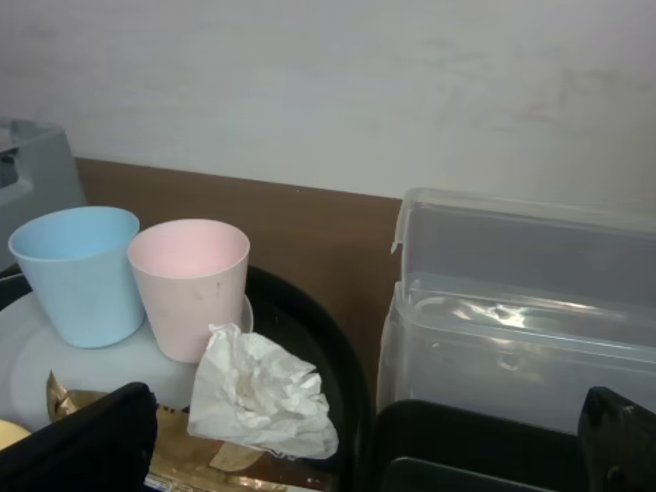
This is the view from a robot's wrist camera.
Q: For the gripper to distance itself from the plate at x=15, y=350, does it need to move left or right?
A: right
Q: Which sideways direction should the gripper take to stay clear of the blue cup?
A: right
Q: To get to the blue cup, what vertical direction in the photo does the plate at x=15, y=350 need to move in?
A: up
